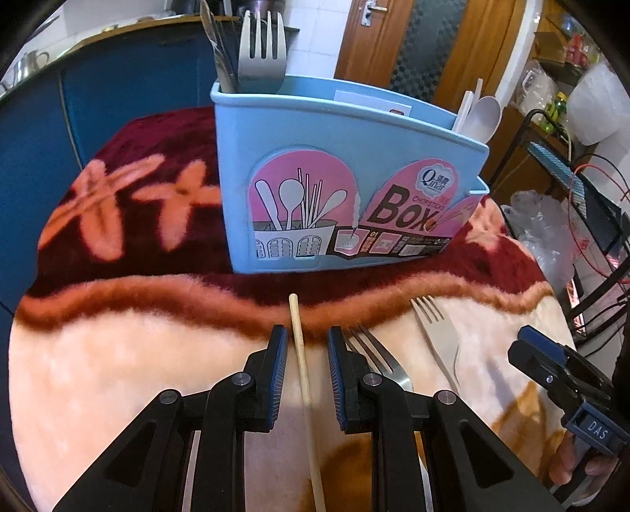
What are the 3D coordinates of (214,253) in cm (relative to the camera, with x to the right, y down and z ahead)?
(-6.5, -1.1, 15.6)

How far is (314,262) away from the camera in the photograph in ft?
0.496

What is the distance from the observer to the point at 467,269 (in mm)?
185

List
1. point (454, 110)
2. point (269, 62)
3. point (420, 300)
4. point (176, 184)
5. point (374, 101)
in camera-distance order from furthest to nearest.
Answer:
point (454, 110), point (176, 184), point (420, 300), point (374, 101), point (269, 62)

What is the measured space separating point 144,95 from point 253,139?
2.222ft

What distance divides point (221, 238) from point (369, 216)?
4.00 inches

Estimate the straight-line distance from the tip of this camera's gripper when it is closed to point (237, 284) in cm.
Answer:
5.2

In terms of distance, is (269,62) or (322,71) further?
(322,71)

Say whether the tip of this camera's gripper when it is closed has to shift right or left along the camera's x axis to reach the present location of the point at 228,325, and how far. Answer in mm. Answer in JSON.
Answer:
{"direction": "left", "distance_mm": 44}

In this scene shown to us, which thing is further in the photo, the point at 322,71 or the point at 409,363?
the point at 322,71

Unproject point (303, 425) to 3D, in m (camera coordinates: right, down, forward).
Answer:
(-0.003, 0.076, 0.102)

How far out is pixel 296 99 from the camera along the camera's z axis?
0.070 m

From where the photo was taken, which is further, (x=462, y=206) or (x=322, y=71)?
(x=322, y=71)

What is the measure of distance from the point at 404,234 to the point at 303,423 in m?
0.126

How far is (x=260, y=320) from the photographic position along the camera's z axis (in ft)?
0.428

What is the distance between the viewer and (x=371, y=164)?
98 millimetres

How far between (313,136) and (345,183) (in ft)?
0.095

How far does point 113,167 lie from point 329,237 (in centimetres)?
25.3

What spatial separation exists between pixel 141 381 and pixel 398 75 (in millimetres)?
1426

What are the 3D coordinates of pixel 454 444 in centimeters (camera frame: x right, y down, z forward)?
(3.9, 4.7, 4.4)

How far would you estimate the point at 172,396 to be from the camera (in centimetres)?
6.4

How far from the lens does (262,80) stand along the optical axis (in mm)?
90

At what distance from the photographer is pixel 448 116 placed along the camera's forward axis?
14.3 cm

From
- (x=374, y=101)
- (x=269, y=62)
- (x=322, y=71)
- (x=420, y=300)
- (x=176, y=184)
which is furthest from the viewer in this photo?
(x=322, y=71)

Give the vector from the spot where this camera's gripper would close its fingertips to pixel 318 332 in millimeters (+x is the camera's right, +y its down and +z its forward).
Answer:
(5, 0, 2)

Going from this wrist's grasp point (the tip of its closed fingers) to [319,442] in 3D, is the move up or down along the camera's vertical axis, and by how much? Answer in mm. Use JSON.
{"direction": "down", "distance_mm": 50}

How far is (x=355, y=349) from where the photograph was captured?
12.7cm
